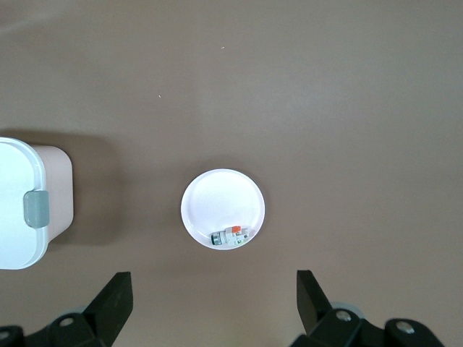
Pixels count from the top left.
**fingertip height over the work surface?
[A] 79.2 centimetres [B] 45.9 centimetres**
B

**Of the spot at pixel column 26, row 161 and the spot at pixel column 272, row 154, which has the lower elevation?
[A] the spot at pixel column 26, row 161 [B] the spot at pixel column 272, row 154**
B

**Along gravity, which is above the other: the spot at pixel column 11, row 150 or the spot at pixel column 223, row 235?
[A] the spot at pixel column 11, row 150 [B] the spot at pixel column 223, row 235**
A

